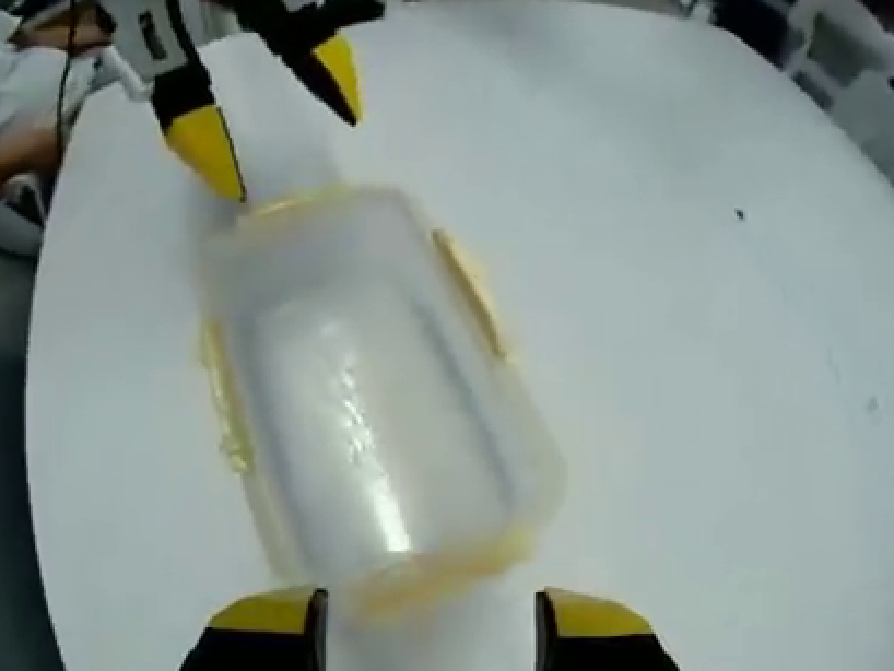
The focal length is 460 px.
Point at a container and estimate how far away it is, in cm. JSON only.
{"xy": [387, 438], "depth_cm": 23.3}
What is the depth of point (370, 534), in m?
0.21
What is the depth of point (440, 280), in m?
0.27
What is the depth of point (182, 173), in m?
0.31
